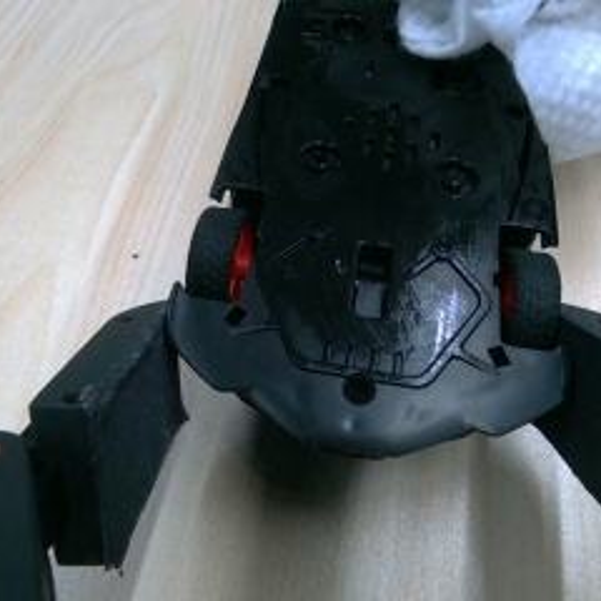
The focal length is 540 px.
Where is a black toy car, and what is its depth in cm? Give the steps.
Location: (366, 304)
Edge pixels: (219, 173), (559, 301)
Apparent span = √((559 − 219)² + (301 − 173)²) = 363 px
Real span ≈ 5.9 cm
Depth = focal length × real span ÷ apparent span = 540 × 5.9 ÷ 363 = 8.8 cm
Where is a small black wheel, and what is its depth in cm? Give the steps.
Location: (529, 281)
Edge pixels: (529, 251), (529, 346)
Apparent span = 346 − 251 = 95 px
Real span ≈ 1.5 cm
Depth = focal length × real span ÷ apparent span = 540 × 1.5 ÷ 95 = 8.5 cm
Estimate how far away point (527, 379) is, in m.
0.078
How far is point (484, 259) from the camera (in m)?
0.085
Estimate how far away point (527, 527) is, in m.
0.104
